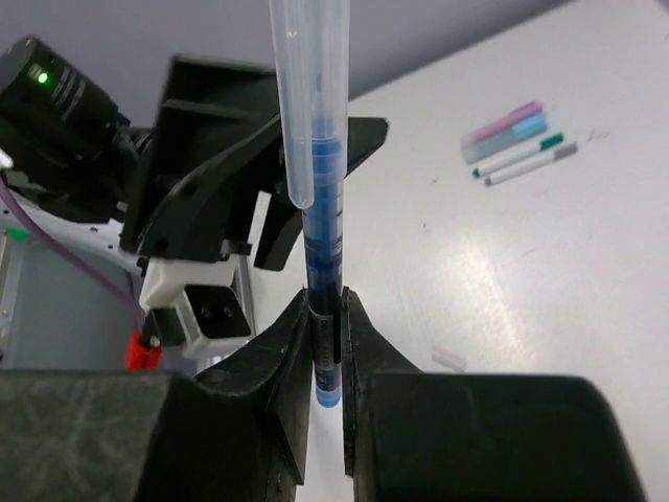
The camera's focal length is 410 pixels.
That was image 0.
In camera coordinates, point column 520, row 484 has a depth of 1.2in.
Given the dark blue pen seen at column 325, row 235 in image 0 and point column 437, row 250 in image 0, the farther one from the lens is point column 437, row 250 in image 0.
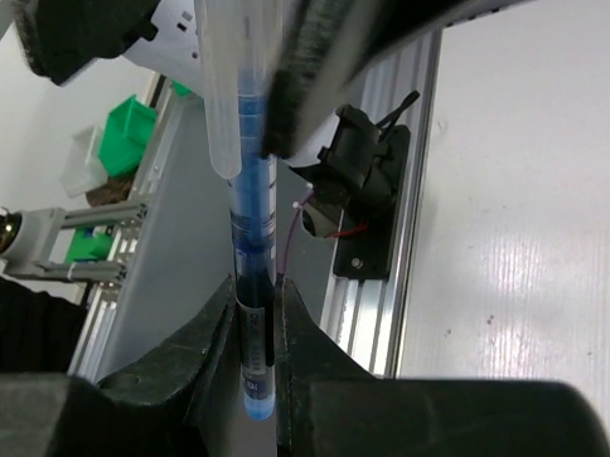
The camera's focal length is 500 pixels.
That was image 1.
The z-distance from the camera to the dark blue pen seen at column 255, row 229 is 4.2in.
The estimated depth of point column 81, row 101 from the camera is 72.2in.
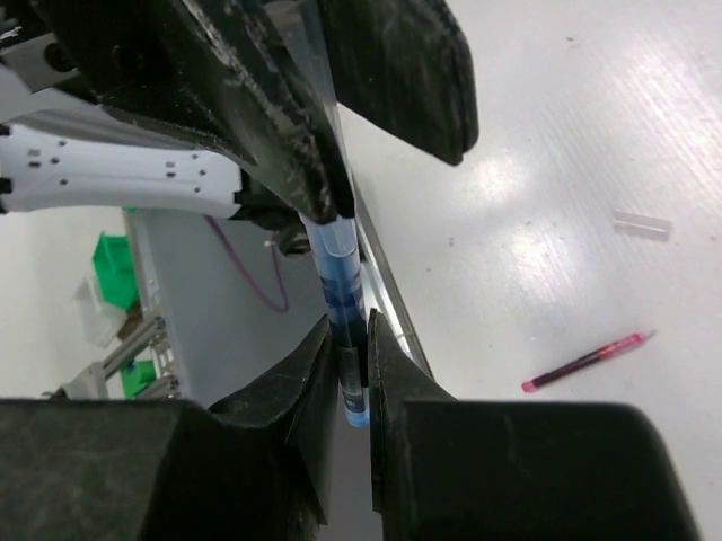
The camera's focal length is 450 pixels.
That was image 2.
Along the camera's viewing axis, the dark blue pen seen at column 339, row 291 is 4.3in out.
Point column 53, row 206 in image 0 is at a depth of 11.5in.
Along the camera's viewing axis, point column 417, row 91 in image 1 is 25.0in out.
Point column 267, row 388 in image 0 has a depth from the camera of 2.5in.
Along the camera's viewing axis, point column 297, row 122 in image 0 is 3.1in out.
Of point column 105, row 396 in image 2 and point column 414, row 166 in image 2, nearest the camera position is point column 414, row 166 in image 2.
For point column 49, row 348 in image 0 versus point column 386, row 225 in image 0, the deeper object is point column 49, row 348 in image 0.
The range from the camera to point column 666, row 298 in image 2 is 13.8in.
